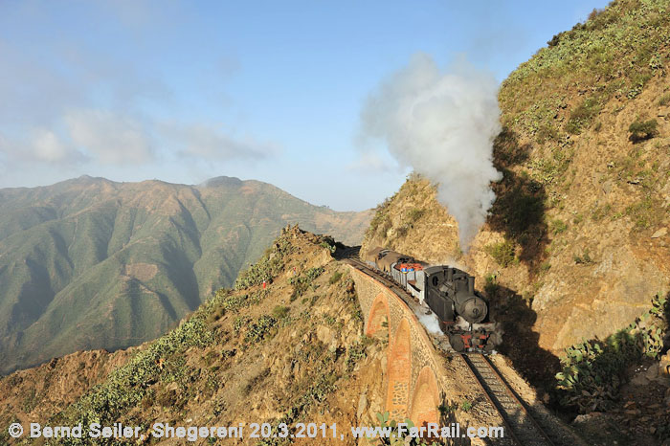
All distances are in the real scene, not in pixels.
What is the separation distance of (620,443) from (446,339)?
22.0 ft

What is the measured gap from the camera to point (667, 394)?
1001 cm

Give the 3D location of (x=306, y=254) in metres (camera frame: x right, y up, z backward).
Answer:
(-3.78, -4.16, -42.91)

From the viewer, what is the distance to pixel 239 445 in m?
22.4

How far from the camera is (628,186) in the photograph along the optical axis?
1686 centimetres

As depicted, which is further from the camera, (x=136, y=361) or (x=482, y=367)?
(x=136, y=361)

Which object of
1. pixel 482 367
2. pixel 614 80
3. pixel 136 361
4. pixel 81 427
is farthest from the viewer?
pixel 136 361

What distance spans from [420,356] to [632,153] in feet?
52.7

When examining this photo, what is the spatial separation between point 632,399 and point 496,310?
9903mm

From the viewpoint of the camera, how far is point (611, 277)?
14.9 metres

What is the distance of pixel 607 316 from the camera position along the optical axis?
1413cm

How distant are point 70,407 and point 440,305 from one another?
141 feet

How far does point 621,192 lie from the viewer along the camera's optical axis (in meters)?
17.0

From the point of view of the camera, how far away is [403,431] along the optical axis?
53.7ft

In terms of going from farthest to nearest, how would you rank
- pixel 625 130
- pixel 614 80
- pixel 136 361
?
1. pixel 136 361
2. pixel 614 80
3. pixel 625 130

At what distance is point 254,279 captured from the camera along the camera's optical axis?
4478 cm

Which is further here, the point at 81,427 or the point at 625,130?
the point at 81,427

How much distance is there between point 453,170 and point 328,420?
60.9 ft

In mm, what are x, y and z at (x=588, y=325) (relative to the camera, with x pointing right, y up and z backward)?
(11639, -4730, -14742)

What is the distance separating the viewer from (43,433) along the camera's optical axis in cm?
3353

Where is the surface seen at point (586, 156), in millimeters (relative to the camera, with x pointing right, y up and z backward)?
(16258, 4304, -20750)

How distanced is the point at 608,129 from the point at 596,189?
14.6 feet

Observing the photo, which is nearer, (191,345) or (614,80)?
(614,80)
